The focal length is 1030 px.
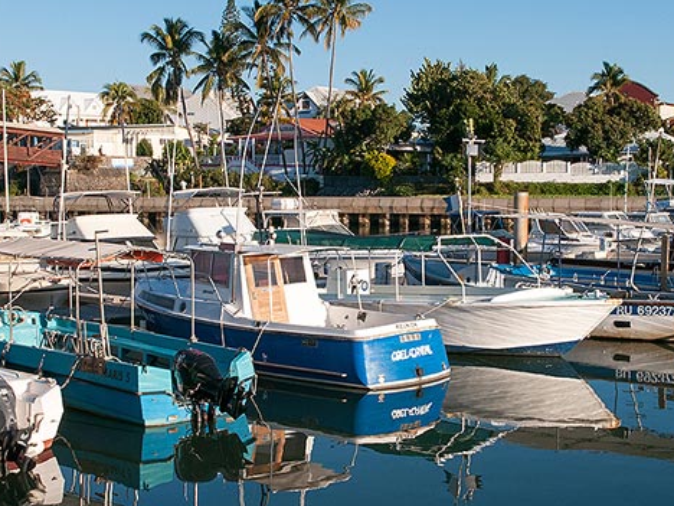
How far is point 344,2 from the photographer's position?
202 feet

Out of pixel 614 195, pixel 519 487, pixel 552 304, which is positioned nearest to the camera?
pixel 519 487

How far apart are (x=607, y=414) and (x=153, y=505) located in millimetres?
7885

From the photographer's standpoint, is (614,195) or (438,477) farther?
(614,195)

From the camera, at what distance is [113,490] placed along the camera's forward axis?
12.7 meters

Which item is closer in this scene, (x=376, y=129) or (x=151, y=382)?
(x=151, y=382)

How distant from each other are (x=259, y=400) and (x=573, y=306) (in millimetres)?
6599

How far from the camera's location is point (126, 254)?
16951 mm

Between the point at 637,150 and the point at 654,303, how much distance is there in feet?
137

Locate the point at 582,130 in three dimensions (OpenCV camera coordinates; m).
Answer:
(14.95, -7.45, 62.25)

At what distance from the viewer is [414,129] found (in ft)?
224

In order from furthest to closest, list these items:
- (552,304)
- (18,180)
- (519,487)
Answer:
(18,180) > (552,304) > (519,487)

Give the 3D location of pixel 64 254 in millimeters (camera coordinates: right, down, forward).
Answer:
(-4534, 26, 17251)

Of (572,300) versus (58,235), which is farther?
(58,235)

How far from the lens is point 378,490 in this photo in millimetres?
12613

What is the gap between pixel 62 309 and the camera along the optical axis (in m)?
26.2

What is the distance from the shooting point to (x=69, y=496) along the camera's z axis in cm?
1246

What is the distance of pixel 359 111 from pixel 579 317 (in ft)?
150

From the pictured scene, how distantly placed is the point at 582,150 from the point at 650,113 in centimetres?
474

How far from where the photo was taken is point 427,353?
17.4 metres

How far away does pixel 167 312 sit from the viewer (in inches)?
780

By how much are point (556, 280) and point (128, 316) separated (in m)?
10.3

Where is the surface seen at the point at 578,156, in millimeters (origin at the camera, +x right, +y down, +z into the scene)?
(15402, -6162, 65279)
